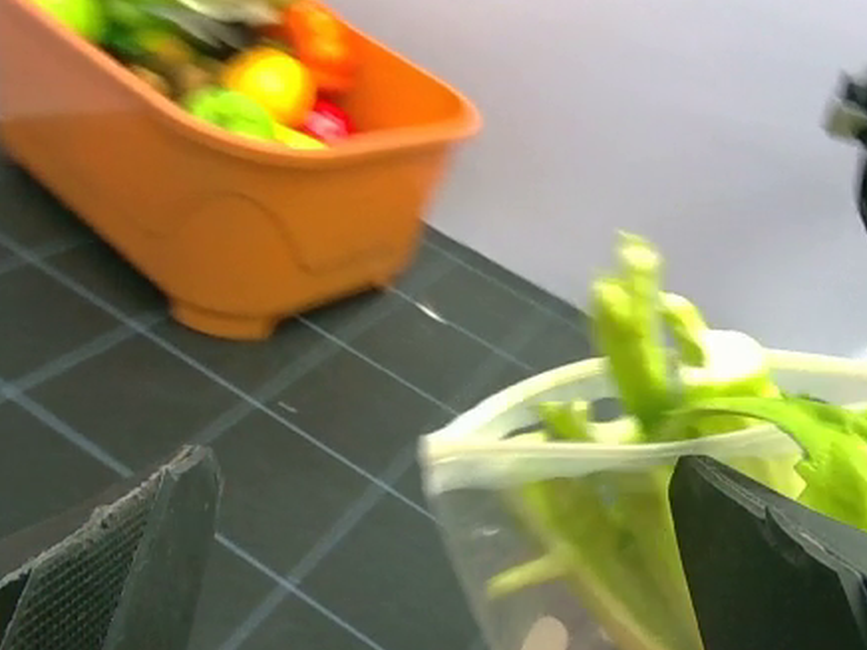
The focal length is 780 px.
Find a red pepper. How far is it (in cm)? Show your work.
Pixel: (321, 40)
Endpoints: (294, 5), (351, 83)
Size in the image = √((351 − 294)² + (83 − 5)²) = 97 px
Physical size ≈ 8.0 cm
Distance = focal length × physical size ÷ size in the image = 780 × 8.0 ÷ 97 = 64.3 cm
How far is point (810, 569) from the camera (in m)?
0.092
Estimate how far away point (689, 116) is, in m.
0.693
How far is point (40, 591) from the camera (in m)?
0.086
